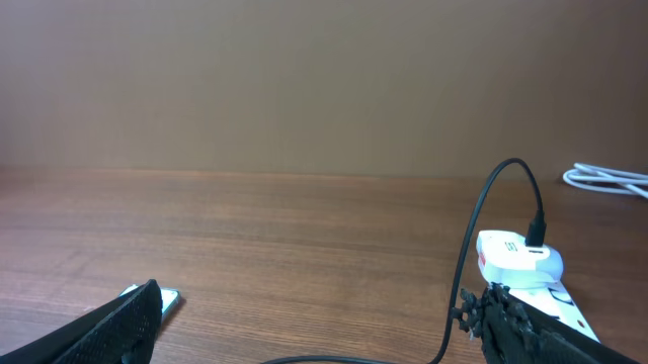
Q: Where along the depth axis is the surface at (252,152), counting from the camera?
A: 0.659 meters
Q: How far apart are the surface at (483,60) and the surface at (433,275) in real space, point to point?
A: 0.359 meters
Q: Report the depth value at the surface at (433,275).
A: 0.372 meters
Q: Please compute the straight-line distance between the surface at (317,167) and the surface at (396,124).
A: 0.171 meters
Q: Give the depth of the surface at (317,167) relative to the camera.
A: 0.649 meters
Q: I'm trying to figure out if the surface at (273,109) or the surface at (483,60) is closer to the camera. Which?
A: the surface at (483,60)
